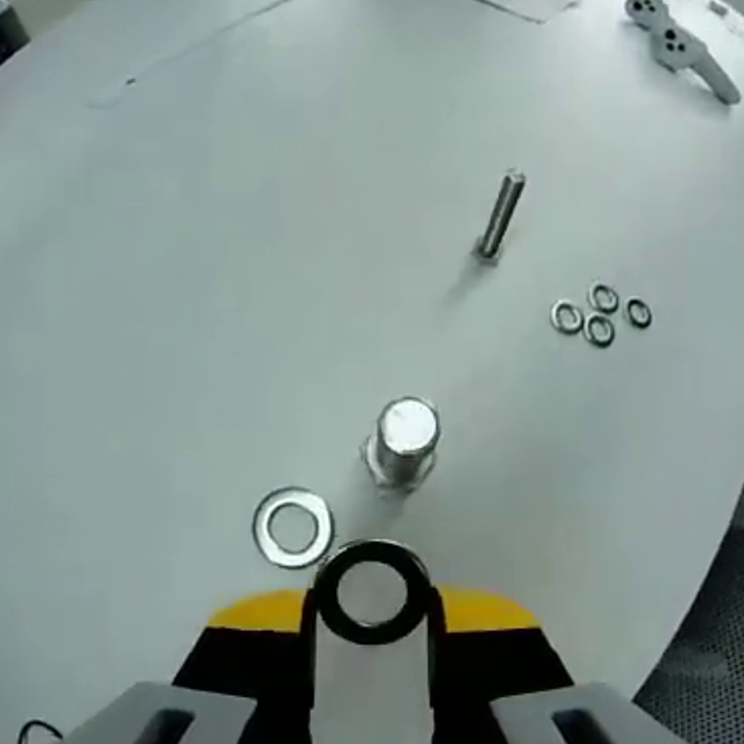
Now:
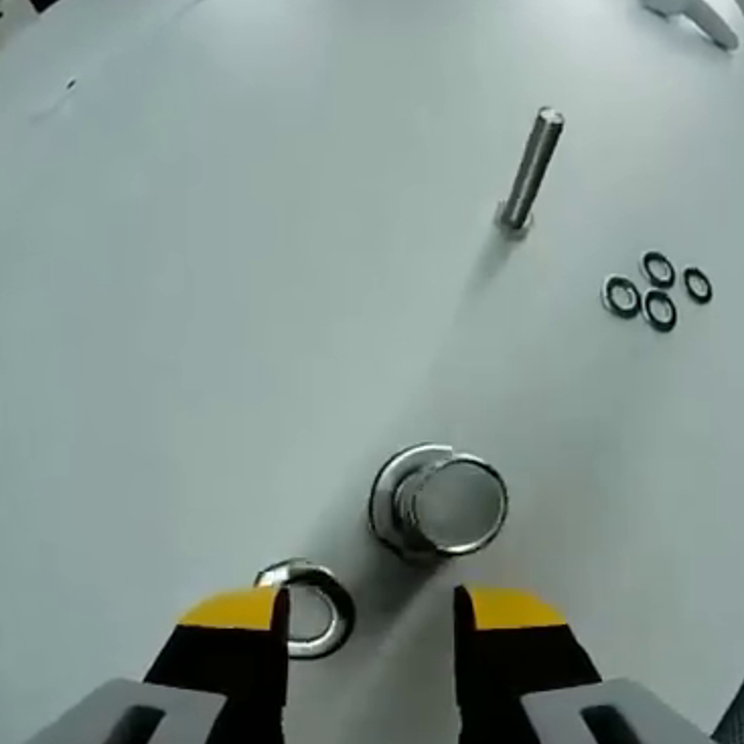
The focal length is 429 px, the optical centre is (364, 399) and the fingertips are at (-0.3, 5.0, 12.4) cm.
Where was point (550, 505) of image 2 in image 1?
[485, 504]
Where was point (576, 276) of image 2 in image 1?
[533, 300]
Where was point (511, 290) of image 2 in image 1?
[476, 310]
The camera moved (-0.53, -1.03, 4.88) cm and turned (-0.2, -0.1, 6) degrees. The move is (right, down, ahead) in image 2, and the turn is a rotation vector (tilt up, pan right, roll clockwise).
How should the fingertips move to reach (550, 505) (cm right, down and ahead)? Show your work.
In image 1: (485, 504)
Lens distortion: too large to triangulate
Depth by eye ≈ 13.4 cm
Right of the camera ≈ 6.3 cm
Down from the camera ≈ 3.6 cm
Offset = (right, down, depth) - fingertips = (6.3, 3.6, 13.4) - (-0.3, 5.0, 12.4) = (6.6, -1.4, 1.0) cm
If I closed now, would that point be between the fingertips? no
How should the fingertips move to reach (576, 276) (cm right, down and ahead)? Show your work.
In image 1: (533, 300)
Lens distortion: too large to triangulate
Depth by eye ≈ 15.3 cm
Right of the camera ≈ 8.5 cm
Down from the camera ≈ -5.0 cm
Offset = (right, down, depth) - fingertips = (8.5, -5.0, 15.3) - (-0.3, 5.0, 12.4) = (8.8, -10.0, 2.9) cm
If I closed now, would that point be between the fingertips? no
